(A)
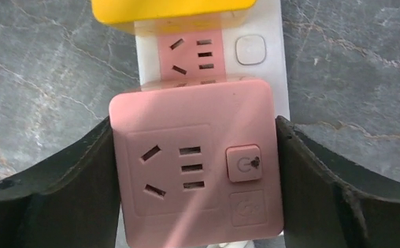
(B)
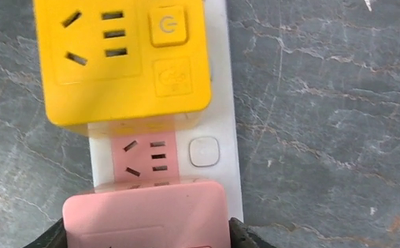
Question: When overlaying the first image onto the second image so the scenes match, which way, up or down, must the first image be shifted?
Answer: down

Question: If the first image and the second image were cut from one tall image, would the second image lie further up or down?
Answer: up

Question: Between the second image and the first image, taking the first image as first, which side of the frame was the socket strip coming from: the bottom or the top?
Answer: the top

